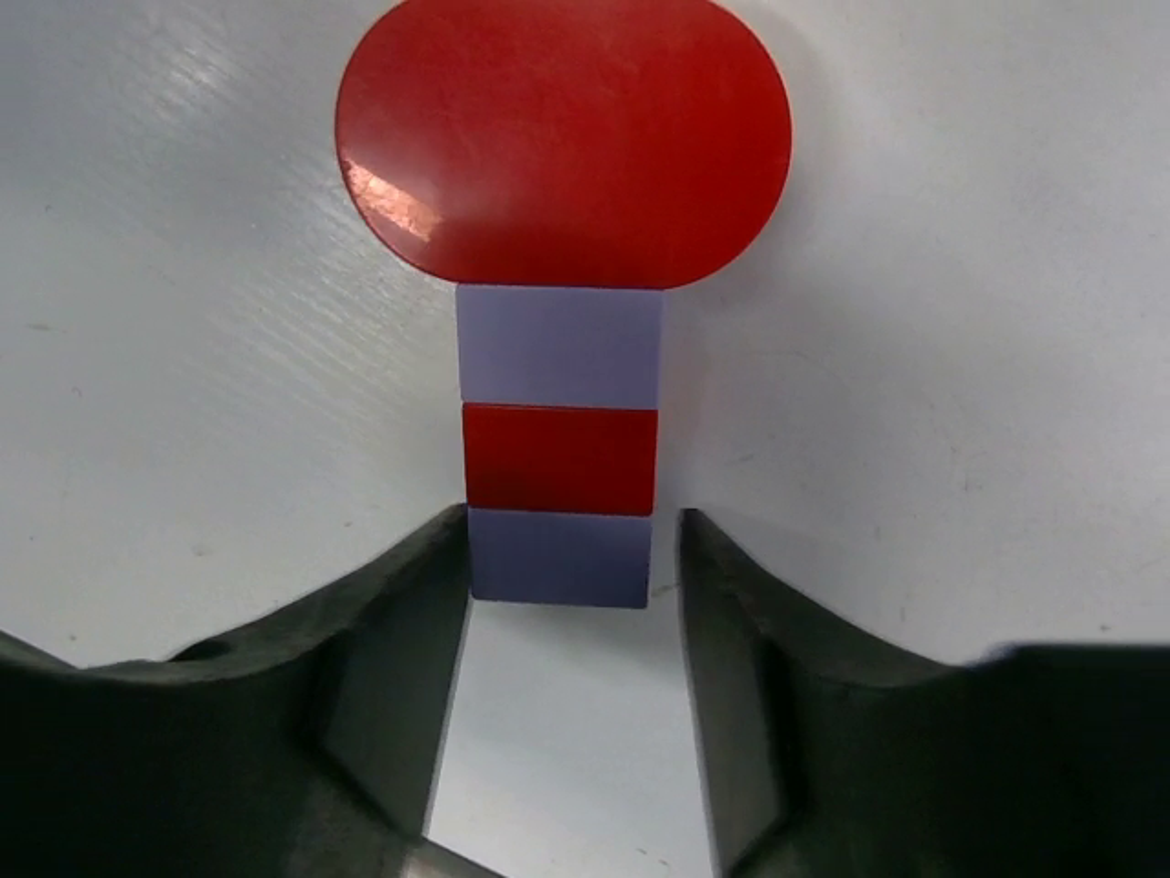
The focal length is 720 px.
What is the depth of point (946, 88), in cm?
11.8
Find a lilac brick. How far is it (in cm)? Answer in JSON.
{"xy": [538, 346], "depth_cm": 11.1}
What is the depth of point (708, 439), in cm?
14.7
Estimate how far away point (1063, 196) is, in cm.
12.4
